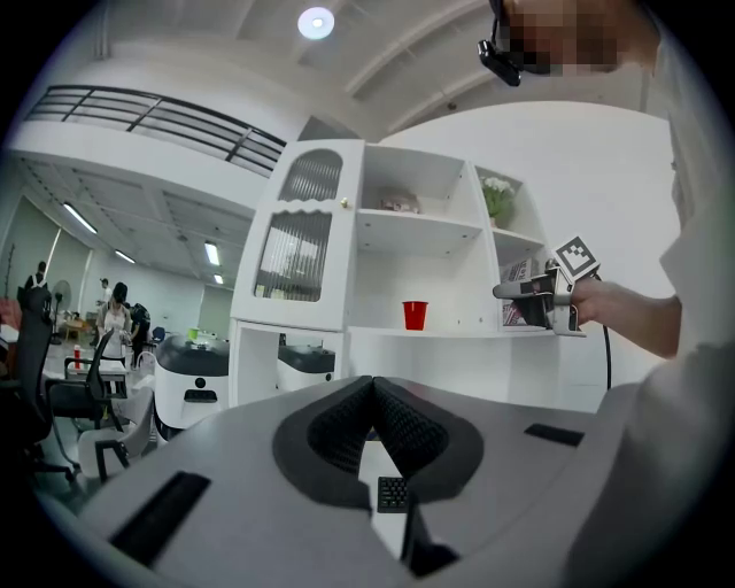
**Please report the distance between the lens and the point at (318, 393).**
The point at (318, 393) sits about 0.081 m away.

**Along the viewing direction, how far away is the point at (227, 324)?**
It's 4.176 m away.

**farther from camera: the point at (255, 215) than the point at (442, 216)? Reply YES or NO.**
NO

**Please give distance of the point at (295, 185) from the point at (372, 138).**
3.816 m

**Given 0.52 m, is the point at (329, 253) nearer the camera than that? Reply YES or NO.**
YES

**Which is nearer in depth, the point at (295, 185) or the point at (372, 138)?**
The point at (295, 185) is closer to the camera.

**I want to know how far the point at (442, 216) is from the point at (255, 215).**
0.737 m or so.

